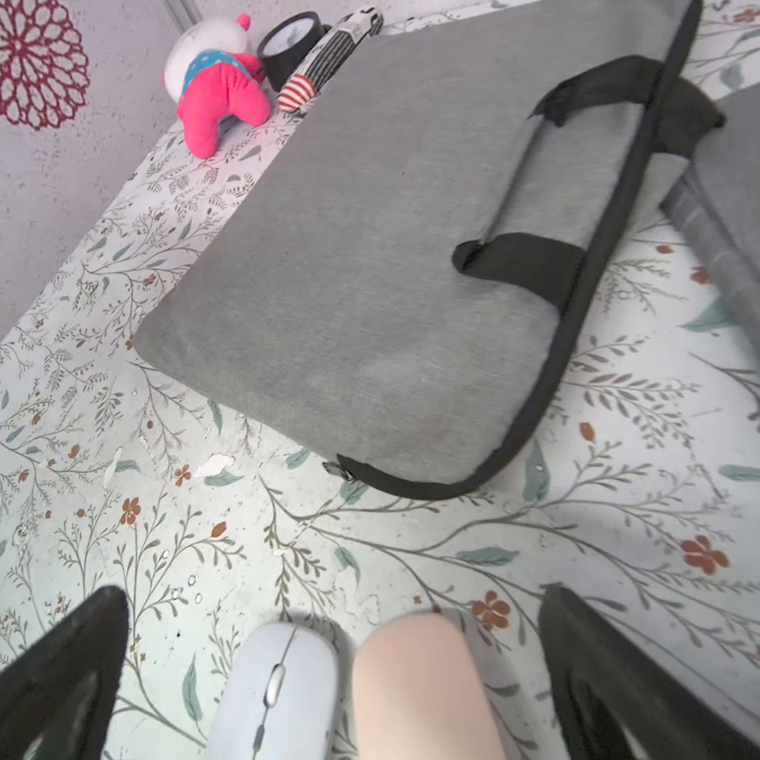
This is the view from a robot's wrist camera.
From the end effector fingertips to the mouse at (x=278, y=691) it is 13.0 cm.
